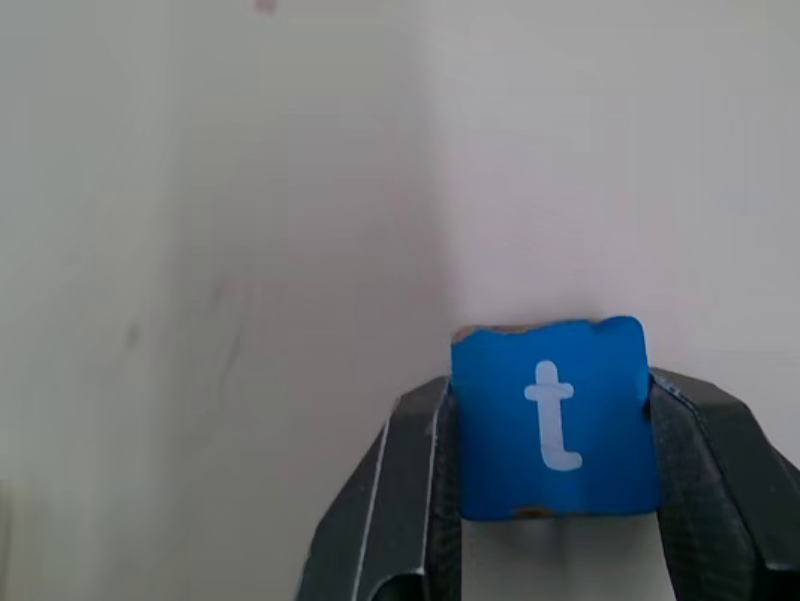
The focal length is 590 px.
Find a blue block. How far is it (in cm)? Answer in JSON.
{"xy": [555, 427], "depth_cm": 9.6}
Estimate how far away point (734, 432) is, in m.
0.073
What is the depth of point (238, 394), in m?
0.106
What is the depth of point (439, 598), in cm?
6.3
